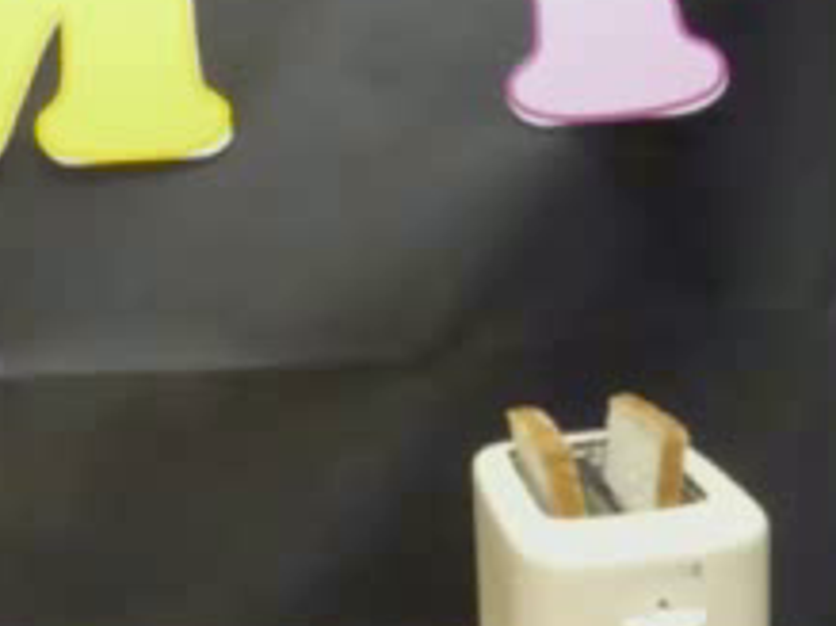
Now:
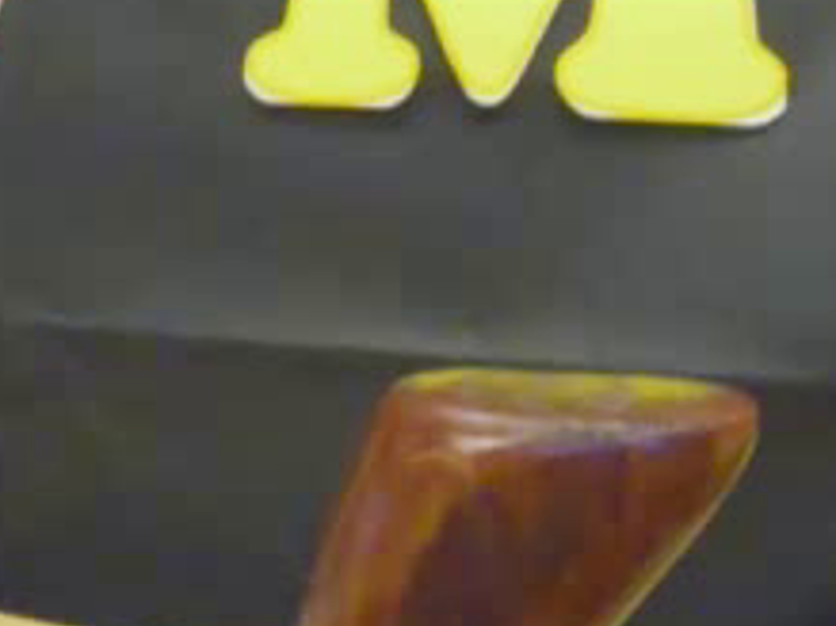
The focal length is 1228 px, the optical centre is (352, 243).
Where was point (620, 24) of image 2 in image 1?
[85, 84]
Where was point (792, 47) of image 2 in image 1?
[233, 85]
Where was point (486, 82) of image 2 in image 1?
out of view
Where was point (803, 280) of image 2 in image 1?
[264, 282]
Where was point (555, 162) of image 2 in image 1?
[48, 205]
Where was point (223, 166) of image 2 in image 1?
out of view
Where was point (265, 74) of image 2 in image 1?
out of view
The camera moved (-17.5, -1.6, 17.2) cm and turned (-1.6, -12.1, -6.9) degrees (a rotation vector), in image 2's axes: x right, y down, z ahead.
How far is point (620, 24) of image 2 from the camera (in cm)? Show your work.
Match in image 1: (85, 84)
Lens distortion: too large to triangulate
Estimated depth ≈ 82.2 cm
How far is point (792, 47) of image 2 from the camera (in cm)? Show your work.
Match in image 1: (233, 85)
Lens distortion: too large to triangulate
Estimated depth ≈ 79.8 cm
